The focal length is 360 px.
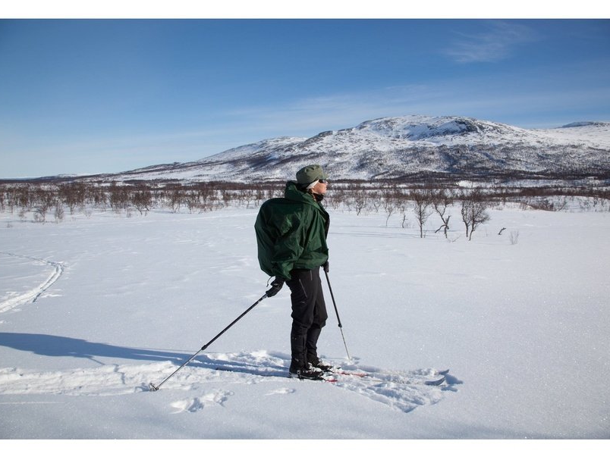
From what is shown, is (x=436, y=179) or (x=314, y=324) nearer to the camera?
(x=314, y=324)

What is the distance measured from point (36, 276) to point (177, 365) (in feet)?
15.8

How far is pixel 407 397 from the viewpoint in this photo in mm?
2414

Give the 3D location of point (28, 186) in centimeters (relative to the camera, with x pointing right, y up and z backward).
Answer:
(-2673, 433, -3530)

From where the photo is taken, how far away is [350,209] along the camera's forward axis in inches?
809

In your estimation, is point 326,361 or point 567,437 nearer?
point 567,437

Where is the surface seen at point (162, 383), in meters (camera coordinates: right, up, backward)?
(-0.99, -1.06, -2.55)

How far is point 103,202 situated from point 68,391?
23.6m

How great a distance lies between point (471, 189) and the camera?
3451cm

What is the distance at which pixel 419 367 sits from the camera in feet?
9.53

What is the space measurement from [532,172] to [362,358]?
7959cm

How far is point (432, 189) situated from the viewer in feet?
119

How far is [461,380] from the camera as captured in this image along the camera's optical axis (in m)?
2.64

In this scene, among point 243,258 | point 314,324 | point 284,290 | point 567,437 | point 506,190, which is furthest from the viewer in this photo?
point 506,190

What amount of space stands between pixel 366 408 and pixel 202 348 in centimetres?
125

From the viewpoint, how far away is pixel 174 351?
328 cm

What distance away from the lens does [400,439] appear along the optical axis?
81.3 inches

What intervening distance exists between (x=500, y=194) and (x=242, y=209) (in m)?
20.8

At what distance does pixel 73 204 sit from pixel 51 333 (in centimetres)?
2082

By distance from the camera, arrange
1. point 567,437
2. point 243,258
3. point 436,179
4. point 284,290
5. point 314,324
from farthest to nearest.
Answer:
1. point 436,179
2. point 243,258
3. point 284,290
4. point 314,324
5. point 567,437

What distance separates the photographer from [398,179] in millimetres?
65380

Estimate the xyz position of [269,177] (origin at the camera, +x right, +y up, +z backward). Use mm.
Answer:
(-7487, 11456, -77173)

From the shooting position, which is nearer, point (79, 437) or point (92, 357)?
point (79, 437)
